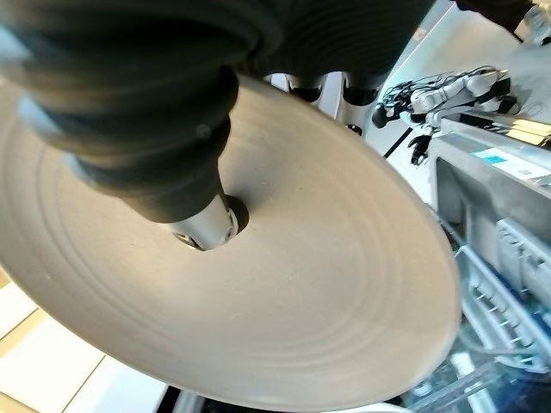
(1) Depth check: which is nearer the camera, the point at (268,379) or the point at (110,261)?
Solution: the point at (110,261)
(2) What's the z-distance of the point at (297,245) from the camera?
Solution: approx. 5.3 inches
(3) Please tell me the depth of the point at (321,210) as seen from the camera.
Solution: approx. 4.4 inches
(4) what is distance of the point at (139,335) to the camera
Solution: approx. 6.7 inches
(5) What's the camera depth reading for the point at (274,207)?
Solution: approx. 4.8 inches
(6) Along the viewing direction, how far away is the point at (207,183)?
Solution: approx. 2.9 inches
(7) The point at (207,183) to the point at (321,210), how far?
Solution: approx. 2.2 inches
